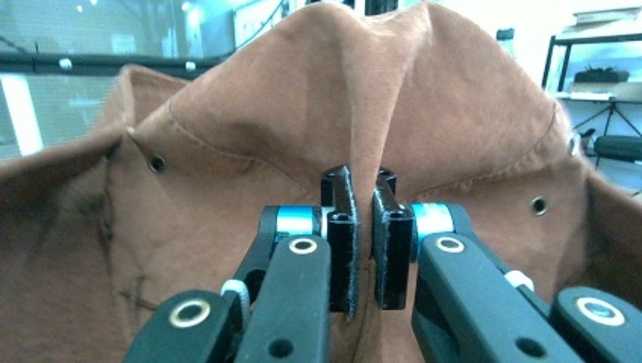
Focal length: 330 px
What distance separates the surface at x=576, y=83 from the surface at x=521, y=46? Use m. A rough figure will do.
I get 0.5 m.

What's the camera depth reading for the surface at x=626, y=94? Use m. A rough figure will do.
Around 2.2 m.

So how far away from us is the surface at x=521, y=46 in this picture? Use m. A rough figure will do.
Somewhere near 2.8 m.

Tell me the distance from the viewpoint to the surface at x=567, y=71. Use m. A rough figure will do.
Somewhere near 2.6 m.

